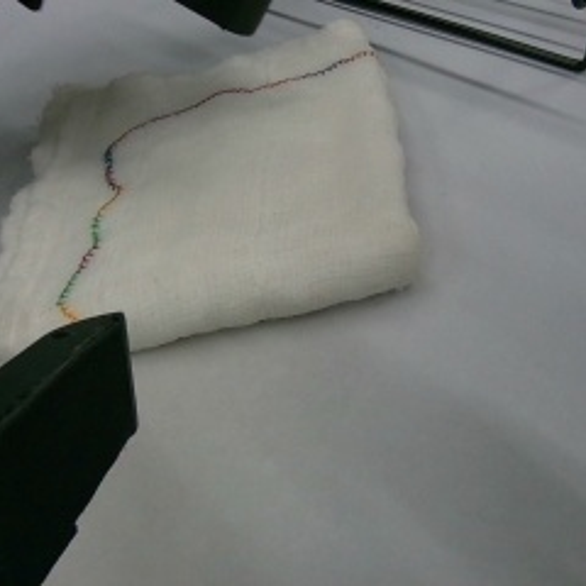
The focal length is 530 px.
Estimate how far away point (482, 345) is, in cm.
15.0
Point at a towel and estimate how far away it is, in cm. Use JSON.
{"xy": [218, 198], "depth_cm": 17.6}
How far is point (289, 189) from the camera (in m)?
0.17
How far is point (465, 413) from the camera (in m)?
0.14
